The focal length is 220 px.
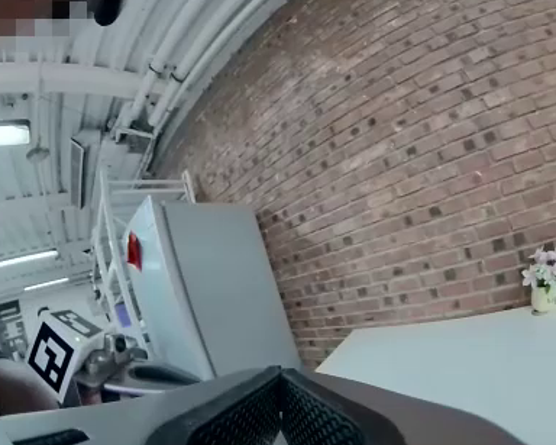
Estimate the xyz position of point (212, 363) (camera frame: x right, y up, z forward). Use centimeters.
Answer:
(-24.5, -50.2, 67.8)

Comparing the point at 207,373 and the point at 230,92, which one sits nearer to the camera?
the point at 207,373

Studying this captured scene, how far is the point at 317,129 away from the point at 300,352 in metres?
1.155

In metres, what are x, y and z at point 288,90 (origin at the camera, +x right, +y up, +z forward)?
(0.051, 0.668, 1.050)

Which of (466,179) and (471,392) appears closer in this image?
(471,392)

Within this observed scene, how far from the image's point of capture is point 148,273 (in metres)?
0.808

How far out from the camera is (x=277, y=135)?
3.643 ft

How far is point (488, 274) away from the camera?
554 mm

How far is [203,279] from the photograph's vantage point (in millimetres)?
798

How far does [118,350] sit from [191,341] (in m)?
0.558

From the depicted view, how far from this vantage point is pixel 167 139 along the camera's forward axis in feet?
6.501

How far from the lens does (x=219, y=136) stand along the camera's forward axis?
142.9cm

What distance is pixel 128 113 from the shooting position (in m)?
1.563

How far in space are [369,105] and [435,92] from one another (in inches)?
9.89

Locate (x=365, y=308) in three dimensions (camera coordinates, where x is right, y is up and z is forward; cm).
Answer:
(37.7, -35.9, 85.0)

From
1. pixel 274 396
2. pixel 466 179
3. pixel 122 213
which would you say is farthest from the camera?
pixel 122 213

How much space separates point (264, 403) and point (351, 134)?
0.955 m

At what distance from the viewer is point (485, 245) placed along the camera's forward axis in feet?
1.851

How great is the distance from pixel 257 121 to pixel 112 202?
99.8cm

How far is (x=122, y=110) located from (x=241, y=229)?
1641 mm

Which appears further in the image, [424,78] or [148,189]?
[148,189]

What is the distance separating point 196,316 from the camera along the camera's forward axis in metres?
0.714

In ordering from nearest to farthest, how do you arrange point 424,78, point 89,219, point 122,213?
point 424,78, point 122,213, point 89,219
